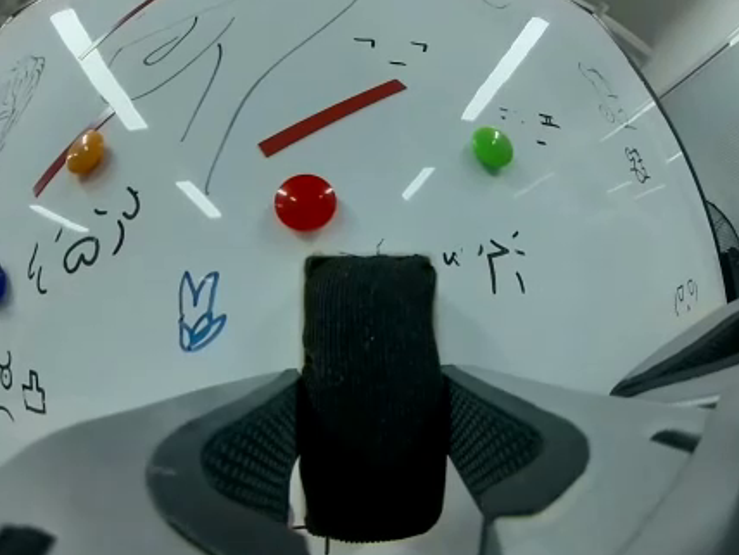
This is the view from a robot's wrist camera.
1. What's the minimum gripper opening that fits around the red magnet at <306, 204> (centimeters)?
2.9 cm
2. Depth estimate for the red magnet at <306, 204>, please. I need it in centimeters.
12.1 cm
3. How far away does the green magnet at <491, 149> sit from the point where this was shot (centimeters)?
14.9 cm
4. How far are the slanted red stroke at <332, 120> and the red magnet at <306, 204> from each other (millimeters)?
61 mm
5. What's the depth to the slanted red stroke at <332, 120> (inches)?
5.7 in
